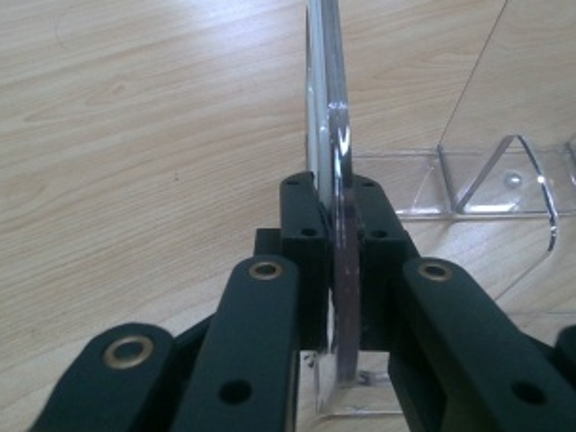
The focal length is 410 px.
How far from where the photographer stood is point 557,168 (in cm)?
23.8

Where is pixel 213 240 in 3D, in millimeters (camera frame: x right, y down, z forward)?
(-39, 13, 222)

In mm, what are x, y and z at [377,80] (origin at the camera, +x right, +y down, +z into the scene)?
(61, -92, 280)

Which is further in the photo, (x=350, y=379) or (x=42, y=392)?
(x=42, y=392)

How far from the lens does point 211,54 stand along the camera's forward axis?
0.299 meters

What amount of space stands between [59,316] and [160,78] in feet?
0.551

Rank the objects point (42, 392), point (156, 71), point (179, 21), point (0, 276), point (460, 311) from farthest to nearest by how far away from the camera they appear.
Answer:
point (179, 21) → point (156, 71) → point (0, 276) → point (42, 392) → point (460, 311)

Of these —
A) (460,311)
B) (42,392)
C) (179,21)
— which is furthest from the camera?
(179,21)

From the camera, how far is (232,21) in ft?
1.043

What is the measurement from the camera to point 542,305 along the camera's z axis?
7.78 inches

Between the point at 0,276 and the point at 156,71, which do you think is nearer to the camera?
the point at 0,276

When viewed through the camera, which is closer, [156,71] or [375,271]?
[375,271]

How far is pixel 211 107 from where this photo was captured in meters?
0.272

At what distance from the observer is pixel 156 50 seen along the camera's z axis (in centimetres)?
30.3

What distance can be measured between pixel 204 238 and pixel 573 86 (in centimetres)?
26.1

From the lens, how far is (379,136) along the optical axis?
0.255m

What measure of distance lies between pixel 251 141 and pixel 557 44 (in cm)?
23.5

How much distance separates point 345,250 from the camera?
82 millimetres

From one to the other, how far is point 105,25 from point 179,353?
1.080ft

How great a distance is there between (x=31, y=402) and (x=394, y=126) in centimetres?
24.0

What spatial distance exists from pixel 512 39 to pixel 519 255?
0.181m

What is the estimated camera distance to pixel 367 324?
84 millimetres

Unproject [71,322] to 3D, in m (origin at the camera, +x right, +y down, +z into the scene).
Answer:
(-0.105, 0.052, 0.203)
